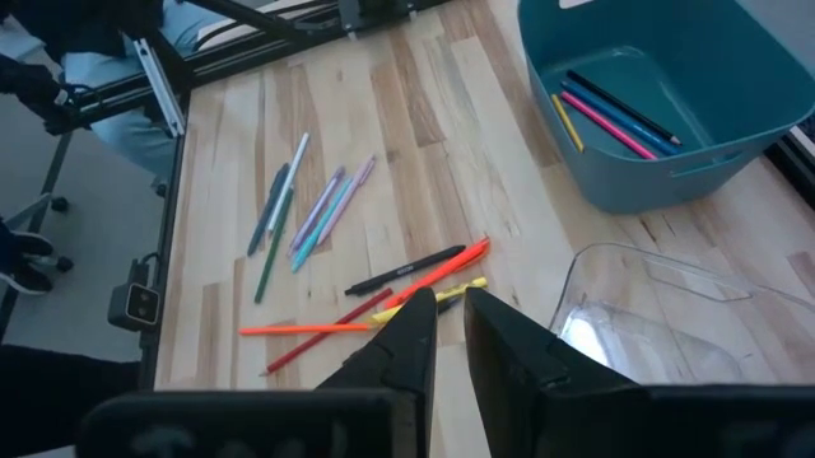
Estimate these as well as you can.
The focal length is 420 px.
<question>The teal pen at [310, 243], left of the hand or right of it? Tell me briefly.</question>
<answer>Easy: left.</answer>
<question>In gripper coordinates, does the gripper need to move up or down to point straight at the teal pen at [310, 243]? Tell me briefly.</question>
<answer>The gripper should go down.</answer>
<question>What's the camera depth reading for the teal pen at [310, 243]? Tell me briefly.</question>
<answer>50.9 centimeters.</answer>
